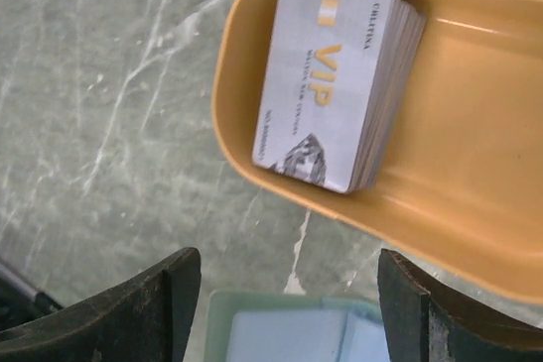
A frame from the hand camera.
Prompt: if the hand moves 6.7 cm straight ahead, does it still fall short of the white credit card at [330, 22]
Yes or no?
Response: Yes.

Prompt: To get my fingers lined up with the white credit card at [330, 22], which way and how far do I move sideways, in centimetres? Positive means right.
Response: 1.6

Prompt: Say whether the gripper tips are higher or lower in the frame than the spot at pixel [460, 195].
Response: Lower.

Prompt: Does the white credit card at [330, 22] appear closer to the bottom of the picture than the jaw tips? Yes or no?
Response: No.

